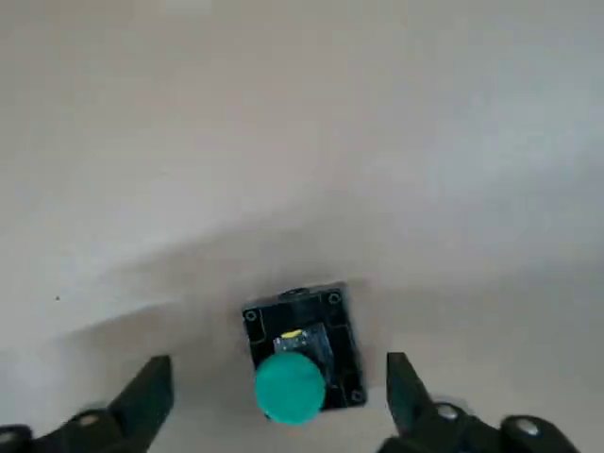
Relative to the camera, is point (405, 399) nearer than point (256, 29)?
Yep.
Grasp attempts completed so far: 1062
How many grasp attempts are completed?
1062 grasp attempts.
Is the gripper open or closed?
It is open.
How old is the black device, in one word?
Unknown
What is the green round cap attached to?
A black square base.
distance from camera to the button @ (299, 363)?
20.3cm.
